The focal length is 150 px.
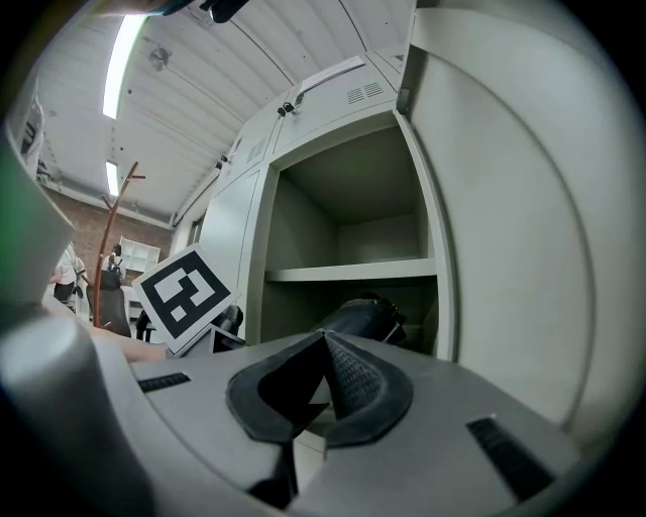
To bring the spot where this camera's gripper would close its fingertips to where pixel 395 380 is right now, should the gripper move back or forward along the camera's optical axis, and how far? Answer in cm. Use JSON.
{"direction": "back", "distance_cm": 5.8}

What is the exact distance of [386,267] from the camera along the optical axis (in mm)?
181

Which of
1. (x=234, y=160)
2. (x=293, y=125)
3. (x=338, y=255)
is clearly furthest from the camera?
(x=338, y=255)

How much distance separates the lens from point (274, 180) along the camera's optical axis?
27.8cm

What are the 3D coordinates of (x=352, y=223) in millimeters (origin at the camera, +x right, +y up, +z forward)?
(113, 135, 602)

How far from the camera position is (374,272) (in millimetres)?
187

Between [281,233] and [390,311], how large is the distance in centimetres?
26.3

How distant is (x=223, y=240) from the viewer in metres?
0.29

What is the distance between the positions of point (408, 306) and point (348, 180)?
417 mm

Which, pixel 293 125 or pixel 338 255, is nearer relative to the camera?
pixel 293 125

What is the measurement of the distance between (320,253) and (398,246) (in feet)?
0.90

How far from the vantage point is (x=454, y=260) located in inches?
4.14

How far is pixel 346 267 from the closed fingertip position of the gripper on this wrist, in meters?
0.11

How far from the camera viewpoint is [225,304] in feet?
0.33

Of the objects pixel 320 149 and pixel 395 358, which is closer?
pixel 395 358

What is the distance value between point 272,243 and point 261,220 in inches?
2.51

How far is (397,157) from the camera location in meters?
0.27

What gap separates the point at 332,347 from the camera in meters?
0.09

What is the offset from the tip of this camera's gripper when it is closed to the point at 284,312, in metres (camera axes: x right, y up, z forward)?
(-0.078, -0.063, 0.196)

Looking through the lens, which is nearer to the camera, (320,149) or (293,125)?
(320,149)

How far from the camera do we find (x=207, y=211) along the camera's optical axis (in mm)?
416

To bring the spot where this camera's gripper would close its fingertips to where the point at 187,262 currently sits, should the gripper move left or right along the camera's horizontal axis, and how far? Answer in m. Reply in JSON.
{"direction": "left", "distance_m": 0.105}

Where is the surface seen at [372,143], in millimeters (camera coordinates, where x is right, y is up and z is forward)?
(91, 214, 243)

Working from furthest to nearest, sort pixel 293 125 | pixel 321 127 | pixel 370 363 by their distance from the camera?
pixel 293 125 > pixel 321 127 > pixel 370 363

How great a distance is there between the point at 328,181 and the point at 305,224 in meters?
0.13

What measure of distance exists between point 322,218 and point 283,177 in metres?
0.20

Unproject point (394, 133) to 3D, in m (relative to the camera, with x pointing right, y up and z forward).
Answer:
(0.124, 0.221, 0.216)
